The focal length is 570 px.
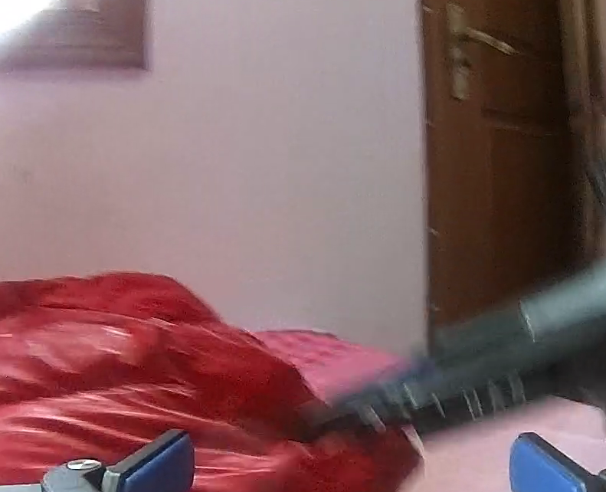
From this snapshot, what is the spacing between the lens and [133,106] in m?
0.581

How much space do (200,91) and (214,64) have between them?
3.8cm

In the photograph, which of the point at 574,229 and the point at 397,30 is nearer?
the point at 397,30

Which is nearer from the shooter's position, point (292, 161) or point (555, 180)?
point (292, 161)

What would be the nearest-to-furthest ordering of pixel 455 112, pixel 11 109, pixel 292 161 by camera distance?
pixel 11 109
pixel 292 161
pixel 455 112

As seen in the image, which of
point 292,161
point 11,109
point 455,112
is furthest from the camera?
point 455,112

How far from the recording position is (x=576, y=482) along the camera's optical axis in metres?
0.092

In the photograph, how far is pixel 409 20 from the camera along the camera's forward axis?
848mm

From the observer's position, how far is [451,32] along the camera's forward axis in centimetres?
91.0

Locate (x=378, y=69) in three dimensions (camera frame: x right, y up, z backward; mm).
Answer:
(106, 261, -809)

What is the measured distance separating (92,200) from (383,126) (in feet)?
1.454

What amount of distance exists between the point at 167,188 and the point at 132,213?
4.9 centimetres

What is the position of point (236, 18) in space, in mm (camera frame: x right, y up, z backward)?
(-85, 278, -655)

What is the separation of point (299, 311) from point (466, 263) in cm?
36.7

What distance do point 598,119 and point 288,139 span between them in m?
0.706

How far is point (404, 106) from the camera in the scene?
33.40 inches

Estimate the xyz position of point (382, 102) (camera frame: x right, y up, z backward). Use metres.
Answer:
(0.114, 0.213, -0.819)

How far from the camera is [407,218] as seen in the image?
34.06 inches

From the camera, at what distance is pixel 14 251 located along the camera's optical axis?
0.497 meters

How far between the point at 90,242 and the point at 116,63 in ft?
0.619

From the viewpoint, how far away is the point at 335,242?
772mm

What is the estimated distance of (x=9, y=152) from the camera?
49.1cm
